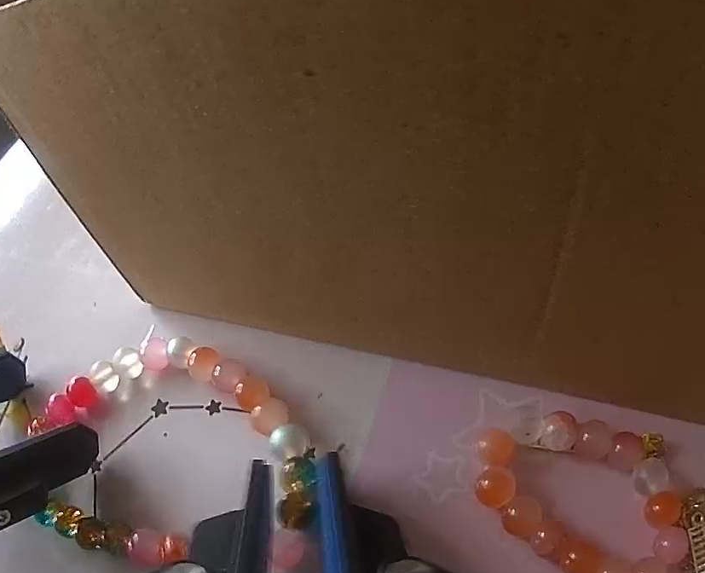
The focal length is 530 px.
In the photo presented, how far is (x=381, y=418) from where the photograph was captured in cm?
14.7

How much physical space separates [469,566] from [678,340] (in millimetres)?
76

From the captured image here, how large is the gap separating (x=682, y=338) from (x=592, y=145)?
0.190 feet

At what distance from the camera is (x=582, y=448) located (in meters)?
0.13

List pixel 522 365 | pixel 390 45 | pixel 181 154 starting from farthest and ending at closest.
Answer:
pixel 522 365 → pixel 181 154 → pixel 390 45

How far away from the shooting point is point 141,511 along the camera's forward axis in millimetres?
137

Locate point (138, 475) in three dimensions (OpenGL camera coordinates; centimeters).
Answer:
(-6.5, -5.8, -14.4)

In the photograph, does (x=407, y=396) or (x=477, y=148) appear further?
(x=407, y=396)

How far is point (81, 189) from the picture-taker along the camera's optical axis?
4.97 inches

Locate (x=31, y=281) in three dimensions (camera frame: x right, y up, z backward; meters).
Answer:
(-0.145, 0.006, -0.207)

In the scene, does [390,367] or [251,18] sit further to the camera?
[390,367]

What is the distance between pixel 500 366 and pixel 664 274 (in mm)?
60

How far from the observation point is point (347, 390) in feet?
0.50

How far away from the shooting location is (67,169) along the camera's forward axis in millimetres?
120

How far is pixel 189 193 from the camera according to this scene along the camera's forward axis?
4.52 inches

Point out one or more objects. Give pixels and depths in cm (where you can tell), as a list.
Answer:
- smaller orange-pink bracelet [569,518]
- cardboard box [467,169]: 8.4 cm

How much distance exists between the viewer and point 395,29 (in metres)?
0.07

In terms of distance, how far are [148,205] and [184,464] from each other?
0.08 meters
